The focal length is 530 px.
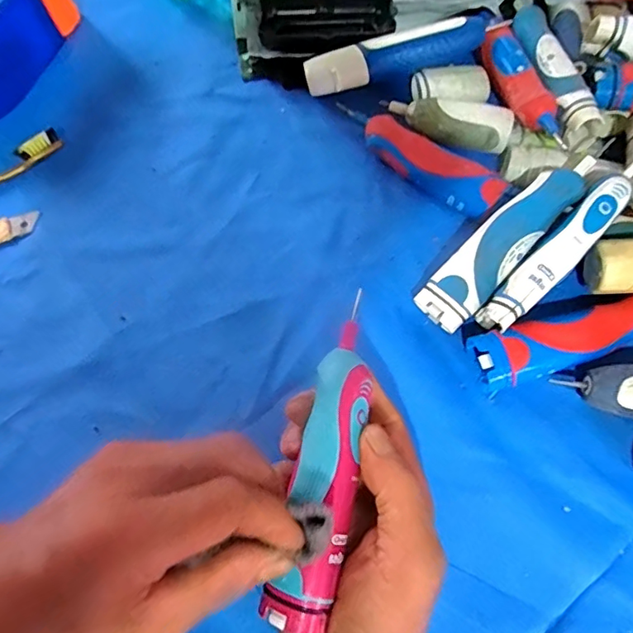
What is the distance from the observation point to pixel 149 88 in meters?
0.428

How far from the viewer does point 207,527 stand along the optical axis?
0.652ft

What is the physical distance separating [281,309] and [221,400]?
7.3 centimetres

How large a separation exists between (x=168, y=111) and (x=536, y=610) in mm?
425

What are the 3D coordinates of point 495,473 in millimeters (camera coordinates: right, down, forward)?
(107, 94, 316)

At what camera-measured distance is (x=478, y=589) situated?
297 mm

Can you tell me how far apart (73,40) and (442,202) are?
343mm

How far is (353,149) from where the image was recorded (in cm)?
41.1

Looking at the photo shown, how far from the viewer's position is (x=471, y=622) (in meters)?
0.290

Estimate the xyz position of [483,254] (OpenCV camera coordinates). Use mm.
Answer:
(106, -40, 336)

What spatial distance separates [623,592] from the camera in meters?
0.292

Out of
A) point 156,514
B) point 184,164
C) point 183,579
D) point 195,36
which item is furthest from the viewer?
point 195,36

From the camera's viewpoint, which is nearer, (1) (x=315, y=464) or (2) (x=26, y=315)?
(1) (x=315, y=464)

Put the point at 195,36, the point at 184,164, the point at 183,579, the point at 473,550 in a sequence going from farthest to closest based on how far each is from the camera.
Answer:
the point at 195,36, the point at 184,164, the point at 473,550, the point at 183,579

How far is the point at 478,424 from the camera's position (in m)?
0.327

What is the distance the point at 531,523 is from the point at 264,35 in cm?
40.5

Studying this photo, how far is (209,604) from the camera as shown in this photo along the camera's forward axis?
0.710 feet

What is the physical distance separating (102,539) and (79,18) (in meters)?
0.447

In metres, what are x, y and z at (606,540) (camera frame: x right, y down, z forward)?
(0.168, 0.129, 0.305)

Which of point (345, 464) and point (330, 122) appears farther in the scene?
point (330, 122)

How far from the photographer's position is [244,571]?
0.218m

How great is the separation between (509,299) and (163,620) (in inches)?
9.72

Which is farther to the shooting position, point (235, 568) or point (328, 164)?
point (328, 164)
